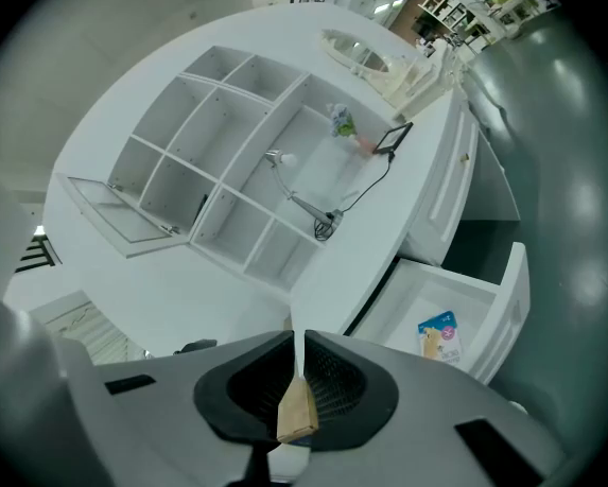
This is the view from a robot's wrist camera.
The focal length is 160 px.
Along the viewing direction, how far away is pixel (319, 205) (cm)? ~86.7 cm
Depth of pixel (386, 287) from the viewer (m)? ~0.400 m
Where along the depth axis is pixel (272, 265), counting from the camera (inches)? ~33.7 in
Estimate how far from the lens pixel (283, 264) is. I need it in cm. ~86.3 cm
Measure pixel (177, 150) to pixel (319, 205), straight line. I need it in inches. ~30.2 in
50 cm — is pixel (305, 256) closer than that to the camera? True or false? false
